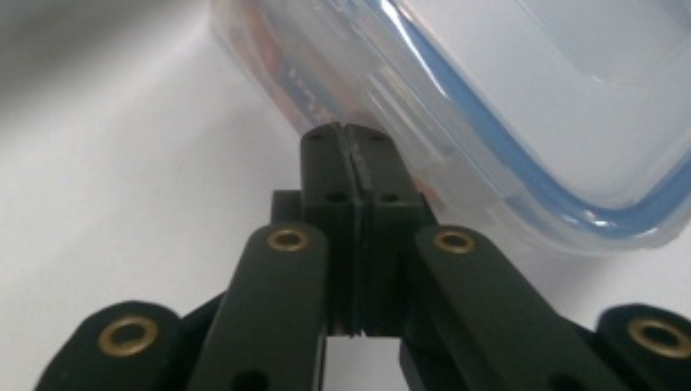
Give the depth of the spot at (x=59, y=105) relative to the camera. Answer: 0.127 m
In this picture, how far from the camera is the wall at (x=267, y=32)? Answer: 0.127 m
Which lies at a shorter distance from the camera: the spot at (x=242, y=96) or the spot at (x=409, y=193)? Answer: the spot at (x=409, y=193)
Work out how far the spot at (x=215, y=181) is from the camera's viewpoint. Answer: 0.133 m
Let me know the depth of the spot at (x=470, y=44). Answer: 0.180 m
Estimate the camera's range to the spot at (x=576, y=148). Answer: 0.175 m
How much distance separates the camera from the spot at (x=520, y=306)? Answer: 0.065 m
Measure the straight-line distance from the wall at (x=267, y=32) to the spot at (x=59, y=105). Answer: 0.060 m
